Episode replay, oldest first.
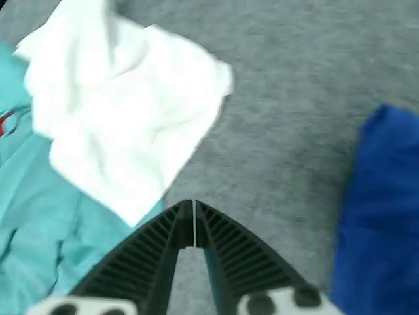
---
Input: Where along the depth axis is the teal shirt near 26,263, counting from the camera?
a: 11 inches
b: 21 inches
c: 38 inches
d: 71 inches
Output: a
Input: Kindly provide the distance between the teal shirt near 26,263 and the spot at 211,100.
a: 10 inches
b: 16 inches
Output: a
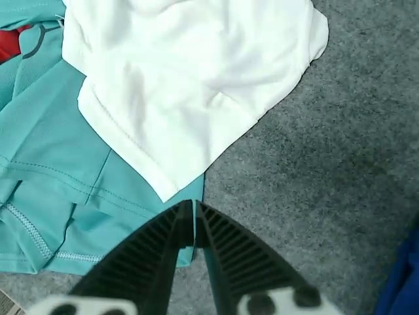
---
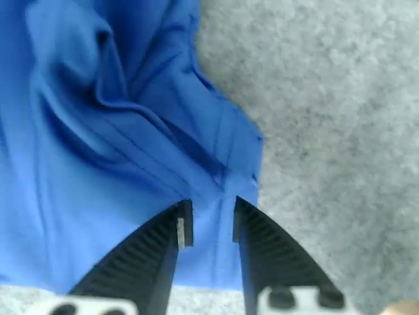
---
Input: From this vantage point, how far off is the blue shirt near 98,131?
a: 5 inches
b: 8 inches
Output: a
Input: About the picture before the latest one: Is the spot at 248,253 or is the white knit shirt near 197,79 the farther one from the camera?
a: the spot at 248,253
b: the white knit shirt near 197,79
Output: b
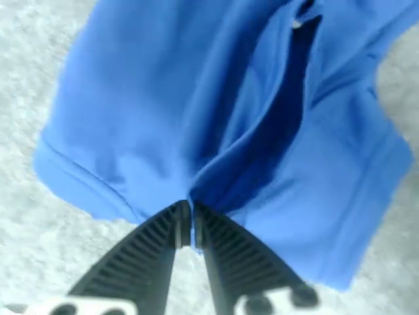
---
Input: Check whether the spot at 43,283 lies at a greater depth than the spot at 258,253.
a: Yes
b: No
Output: a
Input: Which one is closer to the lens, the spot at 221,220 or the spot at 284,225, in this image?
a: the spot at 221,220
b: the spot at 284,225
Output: a
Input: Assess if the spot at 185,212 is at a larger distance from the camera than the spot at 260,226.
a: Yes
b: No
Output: b
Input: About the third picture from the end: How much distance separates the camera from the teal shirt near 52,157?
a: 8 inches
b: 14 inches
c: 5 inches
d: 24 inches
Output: a
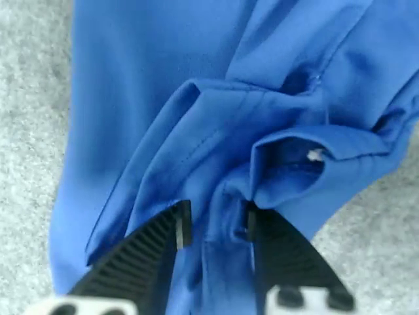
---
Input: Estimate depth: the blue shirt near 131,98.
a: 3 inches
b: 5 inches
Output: b
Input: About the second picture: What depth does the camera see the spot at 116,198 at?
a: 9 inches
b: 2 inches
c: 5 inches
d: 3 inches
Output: a
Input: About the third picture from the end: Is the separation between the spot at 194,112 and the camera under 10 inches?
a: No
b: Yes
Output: b
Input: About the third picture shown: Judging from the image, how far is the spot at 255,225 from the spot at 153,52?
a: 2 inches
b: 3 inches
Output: b
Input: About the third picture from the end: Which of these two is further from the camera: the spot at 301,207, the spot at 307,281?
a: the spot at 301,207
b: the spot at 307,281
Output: a
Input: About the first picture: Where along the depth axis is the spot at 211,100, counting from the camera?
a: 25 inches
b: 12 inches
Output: b
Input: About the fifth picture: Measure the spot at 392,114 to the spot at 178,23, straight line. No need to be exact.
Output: 3 inches
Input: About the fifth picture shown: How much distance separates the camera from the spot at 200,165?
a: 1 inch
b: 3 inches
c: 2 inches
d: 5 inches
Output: d
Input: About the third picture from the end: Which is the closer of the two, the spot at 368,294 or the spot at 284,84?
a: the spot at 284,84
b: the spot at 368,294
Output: a
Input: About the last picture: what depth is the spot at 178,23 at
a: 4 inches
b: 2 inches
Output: a
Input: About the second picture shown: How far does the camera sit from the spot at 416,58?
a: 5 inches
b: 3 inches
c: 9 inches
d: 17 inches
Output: c
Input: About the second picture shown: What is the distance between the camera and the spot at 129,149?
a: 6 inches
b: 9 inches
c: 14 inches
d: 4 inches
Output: b
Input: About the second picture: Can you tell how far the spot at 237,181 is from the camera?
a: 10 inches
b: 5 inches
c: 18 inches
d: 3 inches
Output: a
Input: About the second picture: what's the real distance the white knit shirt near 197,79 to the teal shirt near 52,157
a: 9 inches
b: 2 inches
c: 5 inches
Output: c
